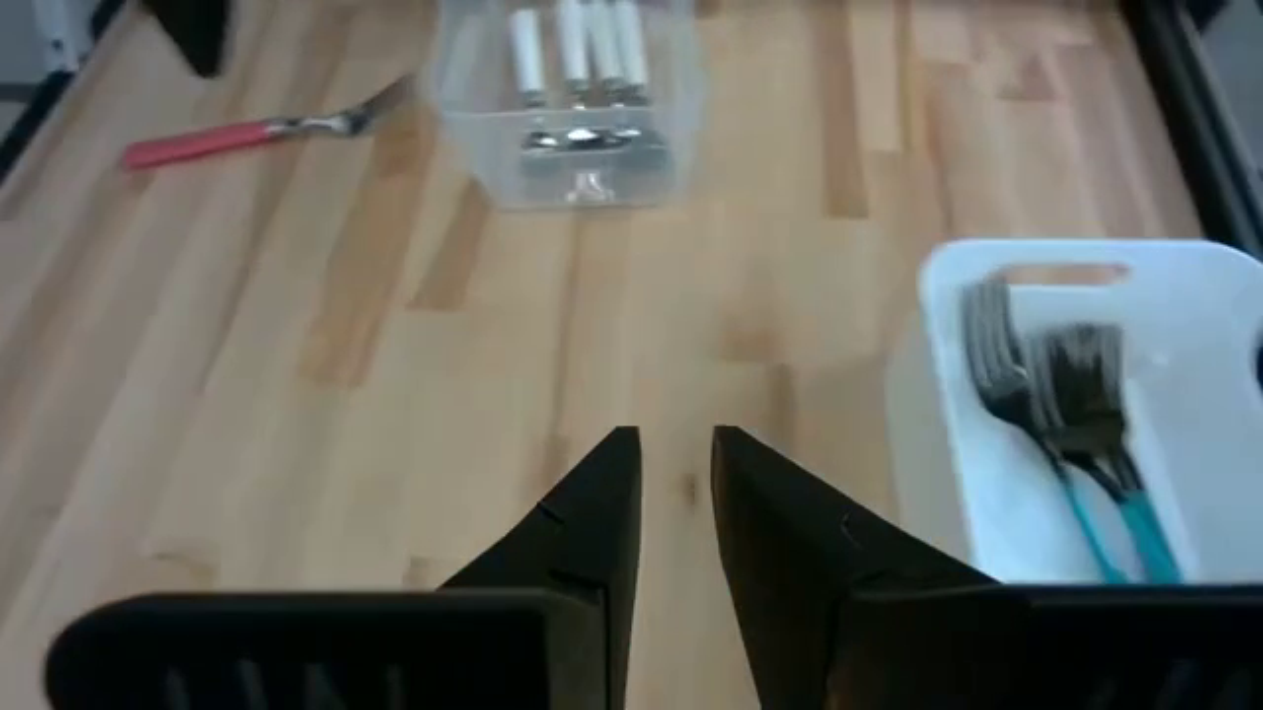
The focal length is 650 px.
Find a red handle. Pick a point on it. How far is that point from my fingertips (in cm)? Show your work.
Where the fingertips would meet: pixel (689, 459), depth ≈ 10.9 cm
Red handle: pixel (172, 148), depth ≈ 40.9 cm
Forward = object depth - fingertip depth = 40.9 - 10.9 = 30.0 cm
Right of the fingertips ≈ -30.3 cm
Down from the fingertips ≈ -14.8 cm
Distance = √(forward² + right² + down²) = √(30.0² + (-30.3)² + (-14.8)²) = 45.1 cm
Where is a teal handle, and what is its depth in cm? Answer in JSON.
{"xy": [1137, 509], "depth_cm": 27.8}
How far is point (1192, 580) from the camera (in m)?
0.270
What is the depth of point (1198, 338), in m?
0.276
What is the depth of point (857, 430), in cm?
31.2
